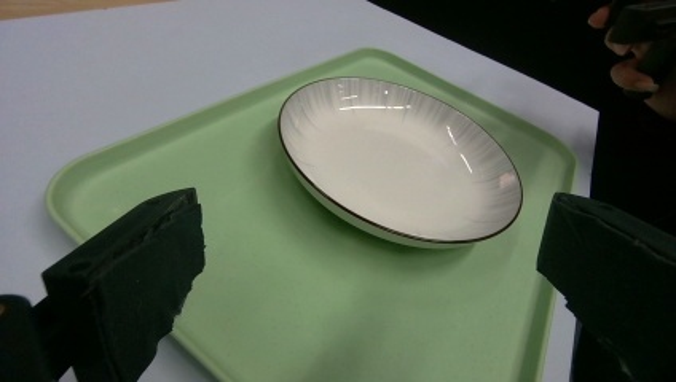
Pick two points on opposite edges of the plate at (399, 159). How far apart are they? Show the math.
True span ≈ 17.4 cm
Edge pixels: (279, 116), (519, 212)
Span in pixels = √((519 - 279)² + (212 - 116)²) = 258 px
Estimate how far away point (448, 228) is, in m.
0.232
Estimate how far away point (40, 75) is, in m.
0.260
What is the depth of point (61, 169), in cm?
18.9
